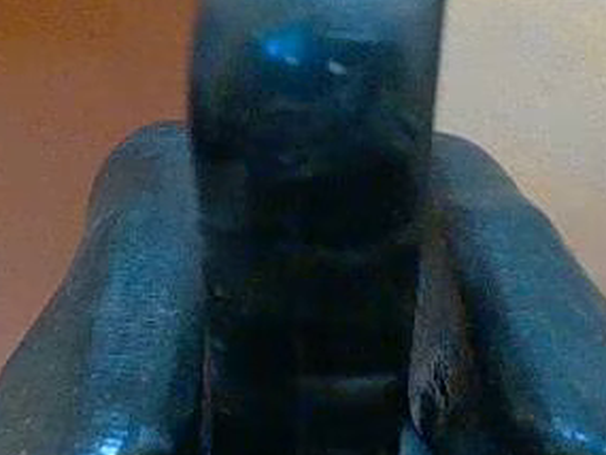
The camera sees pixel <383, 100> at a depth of 57 millimetres.
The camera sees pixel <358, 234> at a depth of 60 millimetres.
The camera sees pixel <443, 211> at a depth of 76 millimetres.
